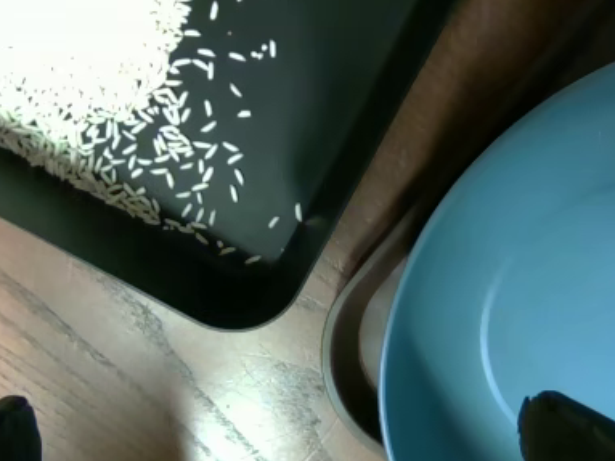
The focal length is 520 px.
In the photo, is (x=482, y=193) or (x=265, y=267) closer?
(x=482, y=193)

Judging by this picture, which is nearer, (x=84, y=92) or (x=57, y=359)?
(x=84, y=92)

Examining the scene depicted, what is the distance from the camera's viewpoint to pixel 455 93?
19.0cm

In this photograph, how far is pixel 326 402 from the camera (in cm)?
21.7

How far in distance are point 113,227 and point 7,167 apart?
5.0cm

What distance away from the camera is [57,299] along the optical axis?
0.217 metres

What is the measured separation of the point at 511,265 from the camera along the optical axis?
0.643ft

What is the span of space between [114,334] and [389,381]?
0.121 meters

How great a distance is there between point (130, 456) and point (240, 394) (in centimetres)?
6.2

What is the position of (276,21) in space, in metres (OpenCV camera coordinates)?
(-0.011, -0.075, 0.189)

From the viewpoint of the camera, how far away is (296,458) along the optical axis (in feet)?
0.731

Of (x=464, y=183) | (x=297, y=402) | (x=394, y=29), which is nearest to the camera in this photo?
(x=464, y=183)

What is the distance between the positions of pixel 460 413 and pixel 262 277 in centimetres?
9.2

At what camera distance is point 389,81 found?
189mm

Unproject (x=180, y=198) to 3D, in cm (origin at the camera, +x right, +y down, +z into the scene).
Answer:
(-5.0, -1.3, 20.3)

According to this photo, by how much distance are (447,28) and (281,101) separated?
0.063 meters

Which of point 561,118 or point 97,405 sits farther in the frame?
point 97,405

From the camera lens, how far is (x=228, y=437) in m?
0.223

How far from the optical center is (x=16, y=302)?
219 mm

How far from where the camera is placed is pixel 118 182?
0.665 ft

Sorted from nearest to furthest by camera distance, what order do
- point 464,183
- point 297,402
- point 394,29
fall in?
point 464,183 → point 394,29 → point 297,402

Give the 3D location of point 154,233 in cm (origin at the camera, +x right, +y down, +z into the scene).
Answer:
(-6.1, 0.1, 20.5)
